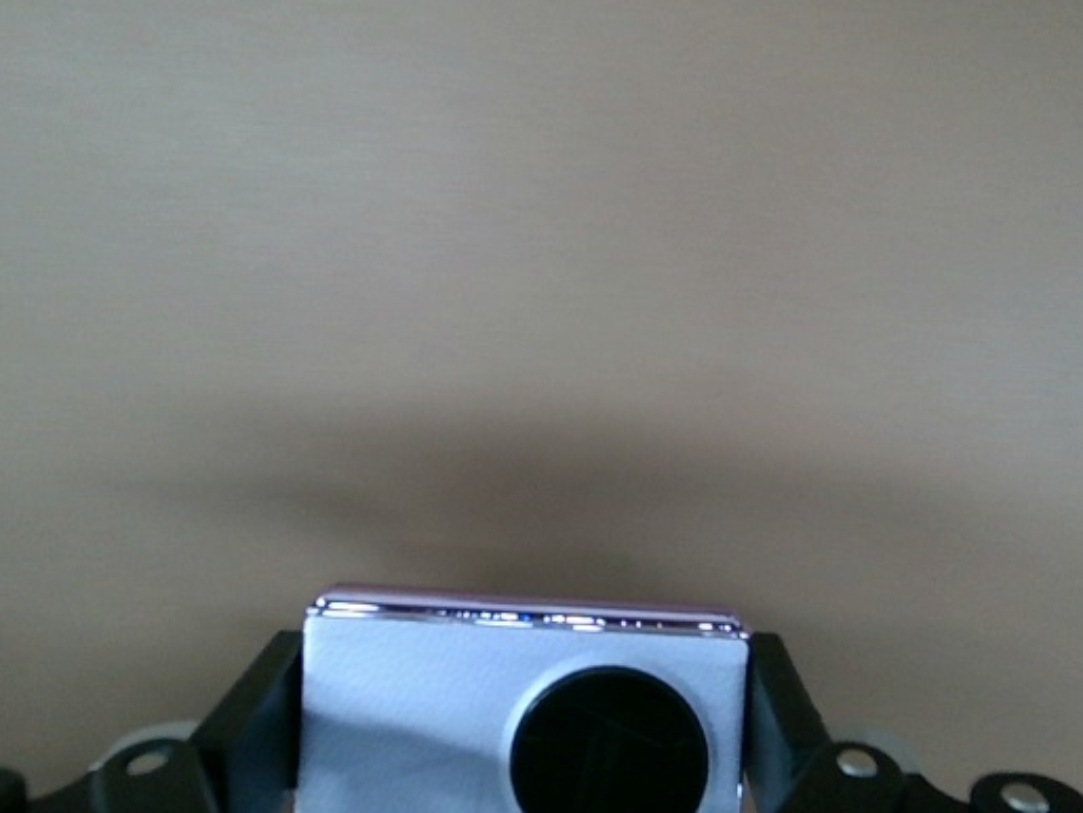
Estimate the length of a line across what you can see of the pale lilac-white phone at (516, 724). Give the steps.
True size ≈ 7.2 cm
Endpoints: (304, 715), (739, 735)
Size in the image = √((739 - 304)² + (735 - 715)²) = 435 px
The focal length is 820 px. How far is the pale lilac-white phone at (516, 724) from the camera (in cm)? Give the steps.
Distance from the camera = focal length × true size / size in the image = 820 × 7.2 / 435 = 13.6 cm
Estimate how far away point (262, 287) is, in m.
0.214
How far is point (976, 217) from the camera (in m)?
0.248
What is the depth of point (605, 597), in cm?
23.5
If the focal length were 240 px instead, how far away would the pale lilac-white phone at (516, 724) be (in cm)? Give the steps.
Distance from the camera = focal length × true size / size in the image = 240 × 7.2 / 435 = 4.0 cm
